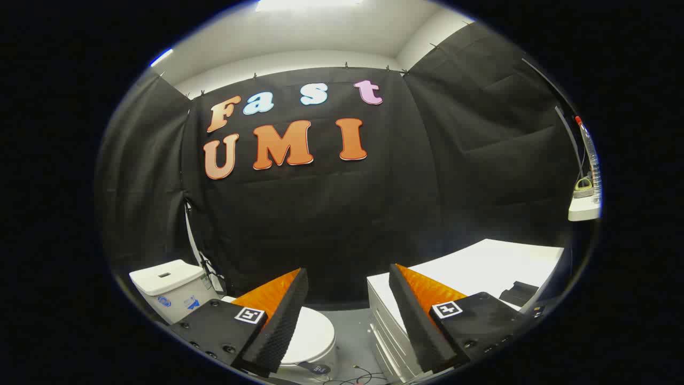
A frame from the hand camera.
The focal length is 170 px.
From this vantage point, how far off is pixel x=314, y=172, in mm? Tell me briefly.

About 1128 mm.

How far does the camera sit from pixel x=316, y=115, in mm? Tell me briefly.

1137 mm.

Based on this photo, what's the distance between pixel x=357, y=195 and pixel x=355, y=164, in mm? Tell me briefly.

Close to 246 mm.

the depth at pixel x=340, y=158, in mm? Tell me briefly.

Close to 1146 mm.

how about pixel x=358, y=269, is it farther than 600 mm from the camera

Yes

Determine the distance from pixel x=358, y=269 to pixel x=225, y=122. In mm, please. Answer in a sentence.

The distance is about 1733 mm.

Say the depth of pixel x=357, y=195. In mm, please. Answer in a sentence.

I'd estimate 1152 mm.

